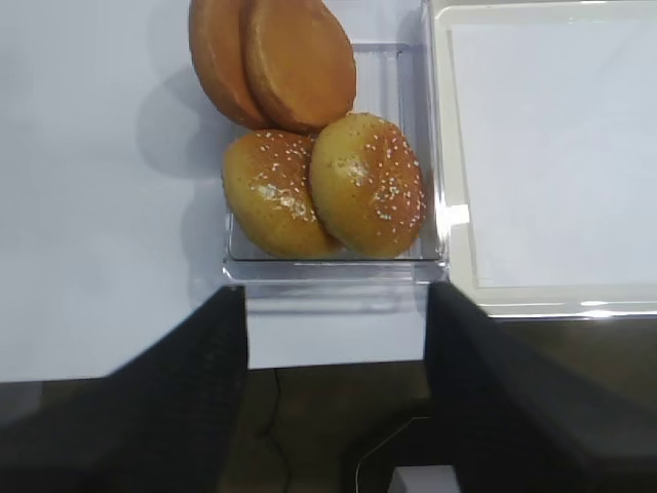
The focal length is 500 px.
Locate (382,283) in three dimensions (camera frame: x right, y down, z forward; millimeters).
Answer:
(36, 41, 341)

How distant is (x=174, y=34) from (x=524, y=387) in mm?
396

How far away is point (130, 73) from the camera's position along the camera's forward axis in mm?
388

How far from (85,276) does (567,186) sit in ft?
1.11

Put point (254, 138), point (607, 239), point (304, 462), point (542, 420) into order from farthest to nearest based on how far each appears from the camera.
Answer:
1. point (304, 462)
2. point (607, 239)
3. point (254, 138)
4. point (542, 420)

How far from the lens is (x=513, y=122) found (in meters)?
0.37

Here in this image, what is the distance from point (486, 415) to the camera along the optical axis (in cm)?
8.0

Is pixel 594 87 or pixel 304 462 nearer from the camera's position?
pixel 594 87

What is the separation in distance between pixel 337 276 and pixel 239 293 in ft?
0.68

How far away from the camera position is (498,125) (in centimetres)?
36.7

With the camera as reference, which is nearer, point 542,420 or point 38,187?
point 542,420

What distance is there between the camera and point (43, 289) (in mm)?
345

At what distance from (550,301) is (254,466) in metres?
0.88

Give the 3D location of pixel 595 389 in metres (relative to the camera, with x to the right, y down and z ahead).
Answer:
(0.038, 0.024, 0.073)

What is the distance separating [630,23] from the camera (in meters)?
0.39

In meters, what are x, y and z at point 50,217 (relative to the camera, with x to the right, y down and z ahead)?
(-0.197, -0.004, 0.358)

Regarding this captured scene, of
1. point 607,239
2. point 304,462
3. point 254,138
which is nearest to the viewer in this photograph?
point 254,138

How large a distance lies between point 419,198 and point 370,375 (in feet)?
2.68

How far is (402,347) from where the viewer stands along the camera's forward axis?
330 millimetres

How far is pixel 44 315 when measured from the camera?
340 millimetres

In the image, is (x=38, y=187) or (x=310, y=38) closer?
(x=310, y=38)

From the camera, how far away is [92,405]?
6.8 centimetres

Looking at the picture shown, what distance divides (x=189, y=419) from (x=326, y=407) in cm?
102.7
